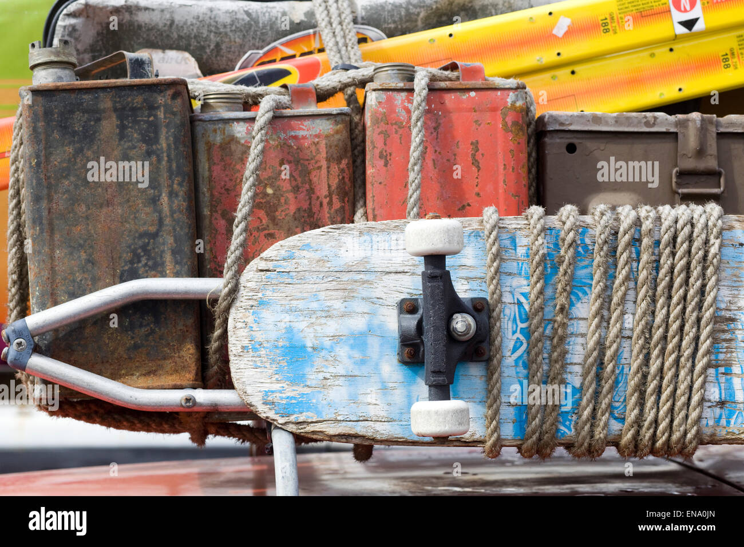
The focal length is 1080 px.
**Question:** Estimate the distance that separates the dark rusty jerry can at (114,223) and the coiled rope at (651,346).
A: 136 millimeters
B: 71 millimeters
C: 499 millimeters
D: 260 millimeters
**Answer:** C

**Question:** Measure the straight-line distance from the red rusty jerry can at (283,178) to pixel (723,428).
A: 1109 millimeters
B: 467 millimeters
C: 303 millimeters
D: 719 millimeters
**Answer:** B

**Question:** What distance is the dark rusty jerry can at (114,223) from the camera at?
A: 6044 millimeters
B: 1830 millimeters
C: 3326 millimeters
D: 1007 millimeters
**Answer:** D

